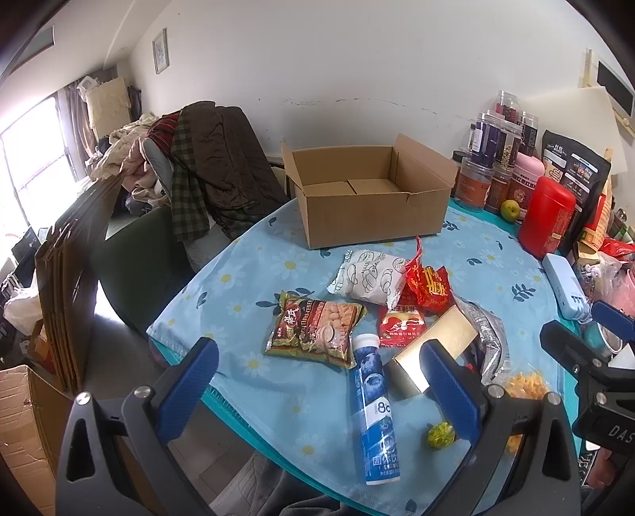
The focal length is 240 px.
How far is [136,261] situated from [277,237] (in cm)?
78.9

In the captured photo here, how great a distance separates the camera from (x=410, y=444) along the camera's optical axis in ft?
0.55

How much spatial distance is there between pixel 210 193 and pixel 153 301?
1.896 ft

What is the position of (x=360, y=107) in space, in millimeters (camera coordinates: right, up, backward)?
(150, 543, -684)

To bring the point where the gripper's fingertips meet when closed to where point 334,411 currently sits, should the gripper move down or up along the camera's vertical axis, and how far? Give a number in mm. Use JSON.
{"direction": "down", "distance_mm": 97}

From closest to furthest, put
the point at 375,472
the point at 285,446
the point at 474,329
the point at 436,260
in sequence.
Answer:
the point at 375,472 → the point at 285,446 → the point at 474,329 → the point at 436,260

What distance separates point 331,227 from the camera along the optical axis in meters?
0.34

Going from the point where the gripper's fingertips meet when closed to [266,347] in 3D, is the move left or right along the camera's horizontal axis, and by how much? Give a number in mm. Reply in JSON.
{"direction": "left", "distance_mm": 50}

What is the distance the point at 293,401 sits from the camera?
20.6cm

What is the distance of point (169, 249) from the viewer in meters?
0.91

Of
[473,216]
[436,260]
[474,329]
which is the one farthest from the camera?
[473,216]

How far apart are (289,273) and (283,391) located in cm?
16.1

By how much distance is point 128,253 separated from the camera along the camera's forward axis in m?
0.76

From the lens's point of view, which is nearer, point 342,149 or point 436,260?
point 436,260

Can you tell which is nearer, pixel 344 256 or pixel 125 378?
pixel 344 256

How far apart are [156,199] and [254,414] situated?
1.35 meters

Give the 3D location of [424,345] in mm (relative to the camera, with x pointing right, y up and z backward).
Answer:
(49, -35, -100)

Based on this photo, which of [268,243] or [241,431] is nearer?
[241,431]

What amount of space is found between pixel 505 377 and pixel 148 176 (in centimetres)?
174.6

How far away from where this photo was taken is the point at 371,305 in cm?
29.3

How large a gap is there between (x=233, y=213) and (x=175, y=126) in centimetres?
40.2

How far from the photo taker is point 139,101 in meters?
1.63

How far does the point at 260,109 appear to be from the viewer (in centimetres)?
93.3

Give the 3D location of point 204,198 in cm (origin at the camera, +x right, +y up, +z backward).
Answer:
(-39.8, 24.8, -77.4)

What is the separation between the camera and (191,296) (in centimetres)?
29.0

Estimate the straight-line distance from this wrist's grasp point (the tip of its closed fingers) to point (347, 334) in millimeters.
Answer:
109

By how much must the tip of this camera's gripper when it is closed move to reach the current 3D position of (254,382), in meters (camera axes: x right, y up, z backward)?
(-0.060, -0.076, -0.083)
